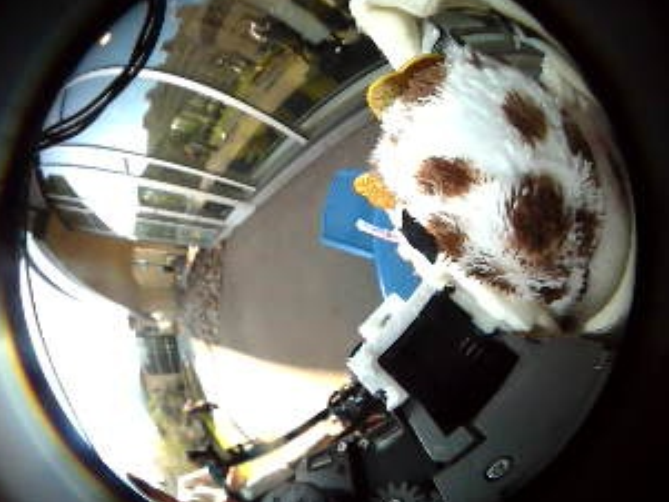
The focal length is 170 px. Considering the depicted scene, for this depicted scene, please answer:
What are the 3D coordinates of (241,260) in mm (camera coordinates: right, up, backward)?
(-1655, -189, -2758)

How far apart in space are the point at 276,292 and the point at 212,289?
292.2 centimetres

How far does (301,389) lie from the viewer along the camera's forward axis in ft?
5.199

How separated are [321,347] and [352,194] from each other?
4.579 ft

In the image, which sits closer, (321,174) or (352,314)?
(352,314)

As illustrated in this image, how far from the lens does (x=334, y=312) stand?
145.4 cm

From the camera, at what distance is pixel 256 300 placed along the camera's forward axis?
7.522 feet

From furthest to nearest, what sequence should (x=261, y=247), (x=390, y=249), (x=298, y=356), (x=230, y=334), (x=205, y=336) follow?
1. (x=205, y=336)
2. (x=230, y=334)
3. (x=261, y=247)
4. (x=298, y=356)
5. (x=390, y=249)

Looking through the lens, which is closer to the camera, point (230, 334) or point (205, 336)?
point (230, 334)

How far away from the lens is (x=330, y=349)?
1.436 meters

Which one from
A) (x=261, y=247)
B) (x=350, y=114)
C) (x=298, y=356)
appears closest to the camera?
(x=350, y=114)

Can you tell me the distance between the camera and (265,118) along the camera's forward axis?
1.180 meters

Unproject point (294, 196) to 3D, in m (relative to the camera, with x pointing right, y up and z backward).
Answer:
(-0.481, 0.659, -1.953)

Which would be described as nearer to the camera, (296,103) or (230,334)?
(296,103)

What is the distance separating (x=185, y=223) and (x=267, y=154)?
7.897ft

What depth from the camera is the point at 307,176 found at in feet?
6.027

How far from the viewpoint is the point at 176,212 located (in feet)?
7.138

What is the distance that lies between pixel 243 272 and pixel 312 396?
2.146m

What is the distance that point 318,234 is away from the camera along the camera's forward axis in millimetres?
1644

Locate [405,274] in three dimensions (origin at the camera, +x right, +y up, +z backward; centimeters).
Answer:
(18.4, -6.1, -42.1)

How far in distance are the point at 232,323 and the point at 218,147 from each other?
3062 mm

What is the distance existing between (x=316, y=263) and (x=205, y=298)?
13.911 ft

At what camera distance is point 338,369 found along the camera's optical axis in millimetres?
1353
